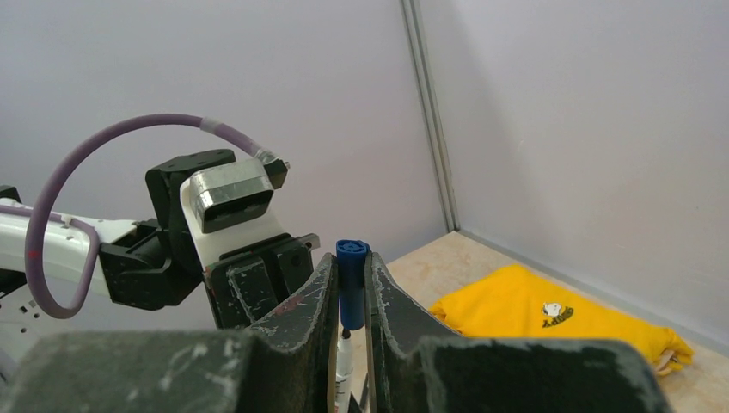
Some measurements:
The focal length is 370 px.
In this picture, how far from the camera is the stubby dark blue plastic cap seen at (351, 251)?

13.5 centimetres

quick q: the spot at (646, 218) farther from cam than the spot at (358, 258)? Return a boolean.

true

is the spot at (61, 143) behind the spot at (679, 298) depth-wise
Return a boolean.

true

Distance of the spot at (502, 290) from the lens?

62.2 centimetres

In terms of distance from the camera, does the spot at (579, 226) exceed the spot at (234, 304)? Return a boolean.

true

